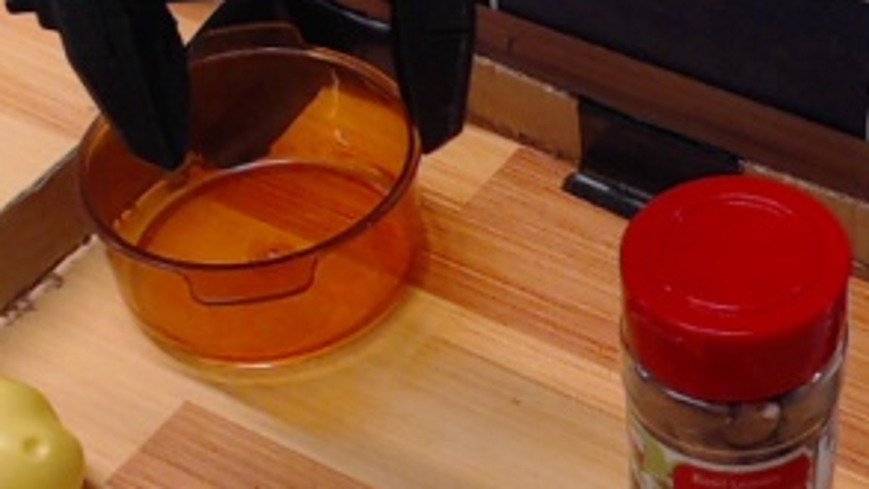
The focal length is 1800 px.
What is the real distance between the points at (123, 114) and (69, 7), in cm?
2.9
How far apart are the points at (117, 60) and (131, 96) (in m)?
0.010
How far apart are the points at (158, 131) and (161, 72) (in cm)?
1.3
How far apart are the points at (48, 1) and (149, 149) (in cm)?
4.1
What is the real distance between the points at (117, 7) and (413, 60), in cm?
5.7
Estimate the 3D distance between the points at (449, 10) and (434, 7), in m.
0.003
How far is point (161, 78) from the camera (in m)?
0.369
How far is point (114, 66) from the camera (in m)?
0.351
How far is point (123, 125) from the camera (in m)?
0.365
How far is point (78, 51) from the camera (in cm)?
34.8
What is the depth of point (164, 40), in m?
0.374
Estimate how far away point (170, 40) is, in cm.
37.9
